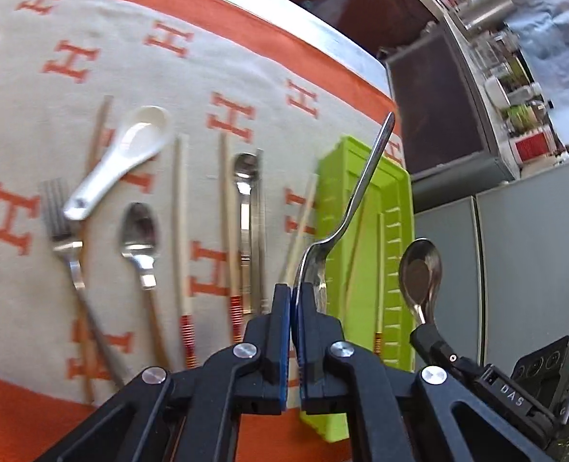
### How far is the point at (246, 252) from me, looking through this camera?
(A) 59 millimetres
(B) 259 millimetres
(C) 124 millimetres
B

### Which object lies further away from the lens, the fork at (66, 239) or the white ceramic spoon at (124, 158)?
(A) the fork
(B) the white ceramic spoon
B

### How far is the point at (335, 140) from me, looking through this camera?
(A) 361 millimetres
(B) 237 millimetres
A

